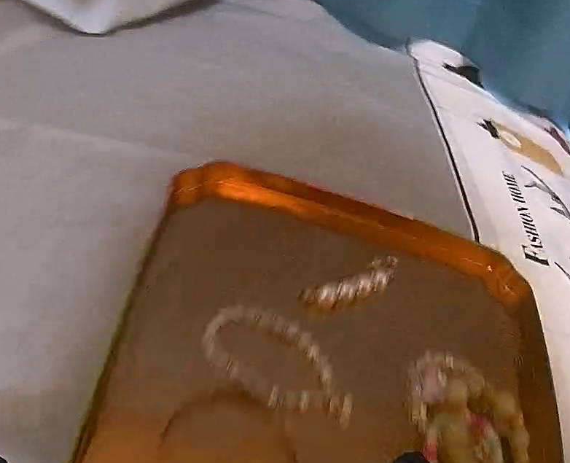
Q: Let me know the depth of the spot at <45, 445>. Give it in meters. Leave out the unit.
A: 0.155
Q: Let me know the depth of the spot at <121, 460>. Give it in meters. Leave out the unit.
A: 0.161
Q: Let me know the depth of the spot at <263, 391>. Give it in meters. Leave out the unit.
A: 0.201
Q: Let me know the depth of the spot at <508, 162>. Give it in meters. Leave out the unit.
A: 0.451
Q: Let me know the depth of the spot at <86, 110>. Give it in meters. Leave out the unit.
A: 0.323
